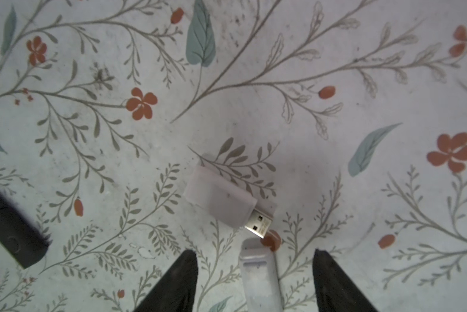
**Question:** In the image seen by the wrist camera, must the arm shift upward or downward to aim at the small white usb drive cover at pixel <258, 267>? Answer in a sentence.
**Answer:** It has to go down to point at the small white usb drive cover at pixel <258, 267>.

**Question:** How far ahead of the fingertips, along the gripper's axis, is the small white usb drive cover at pixel <258, 267>? Tell me briefly.
**Answer:** Approx. 0.7 cm.

